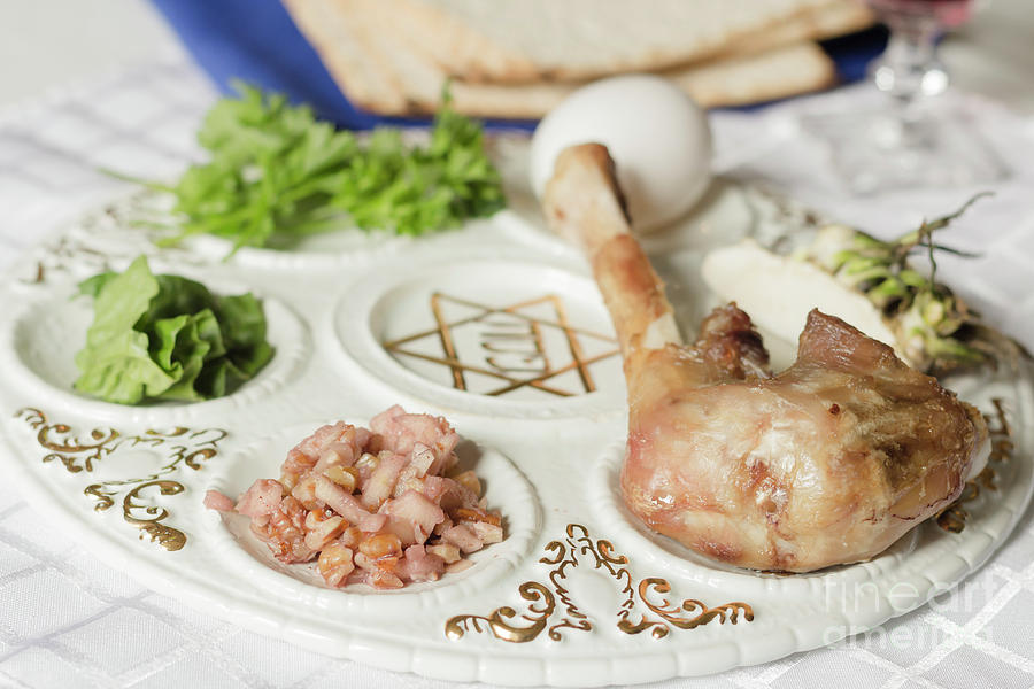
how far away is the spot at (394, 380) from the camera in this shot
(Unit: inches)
17.5
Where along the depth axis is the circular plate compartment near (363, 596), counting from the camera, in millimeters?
368
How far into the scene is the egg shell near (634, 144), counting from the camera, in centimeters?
52.4
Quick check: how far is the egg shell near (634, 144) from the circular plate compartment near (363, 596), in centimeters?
20.9
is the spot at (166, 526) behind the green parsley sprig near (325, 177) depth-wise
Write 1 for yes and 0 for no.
0
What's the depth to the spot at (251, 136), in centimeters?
53.7
